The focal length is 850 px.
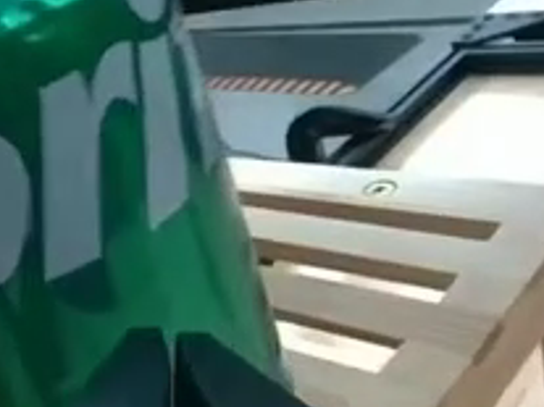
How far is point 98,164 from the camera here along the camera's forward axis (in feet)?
0.36

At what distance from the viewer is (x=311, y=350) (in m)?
0.21

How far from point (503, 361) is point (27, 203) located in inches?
5.15

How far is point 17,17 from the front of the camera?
0.327 ft

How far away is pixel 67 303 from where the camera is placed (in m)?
0.11

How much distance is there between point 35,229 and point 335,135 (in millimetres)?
560

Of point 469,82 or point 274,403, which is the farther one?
point 469,82

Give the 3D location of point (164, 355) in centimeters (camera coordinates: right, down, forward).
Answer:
(-1.2, 1.7, 9.6)

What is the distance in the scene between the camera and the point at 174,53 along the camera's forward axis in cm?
12.0

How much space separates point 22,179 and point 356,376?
0.11 meters

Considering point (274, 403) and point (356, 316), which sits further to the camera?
point (356, 316)

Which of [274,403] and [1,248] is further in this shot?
[1,248]

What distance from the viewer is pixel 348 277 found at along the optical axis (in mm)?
254

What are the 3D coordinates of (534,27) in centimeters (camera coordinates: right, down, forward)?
(20.5, -14.2, 74.9)

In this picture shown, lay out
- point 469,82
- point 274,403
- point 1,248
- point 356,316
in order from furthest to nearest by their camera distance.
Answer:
point 469,82, point 356,316, point 1,248, point 274,403

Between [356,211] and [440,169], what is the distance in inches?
14.21

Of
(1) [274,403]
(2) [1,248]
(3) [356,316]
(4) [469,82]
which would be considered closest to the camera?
(1) [274,403]

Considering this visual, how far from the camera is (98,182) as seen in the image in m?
0.11

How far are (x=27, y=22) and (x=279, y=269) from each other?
15.5cm

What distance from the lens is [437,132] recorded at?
65.6 cm

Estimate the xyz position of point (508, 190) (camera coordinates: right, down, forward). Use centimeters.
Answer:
(6.1, -0.3, 24.7)

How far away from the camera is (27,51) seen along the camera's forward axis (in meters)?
0.10
